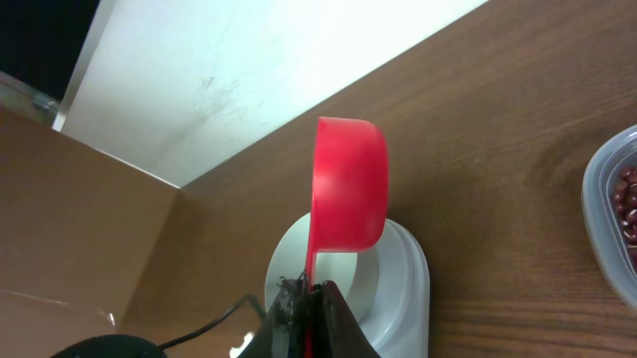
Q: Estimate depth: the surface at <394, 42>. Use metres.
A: 0.506 m.
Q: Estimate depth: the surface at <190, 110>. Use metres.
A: 0.736 m.
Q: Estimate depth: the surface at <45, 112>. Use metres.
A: 0.902 m.
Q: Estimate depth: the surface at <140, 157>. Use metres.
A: 0.946 m.
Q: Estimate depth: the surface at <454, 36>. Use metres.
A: 0.445 m.
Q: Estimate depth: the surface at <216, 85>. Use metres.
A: 0.654 m.
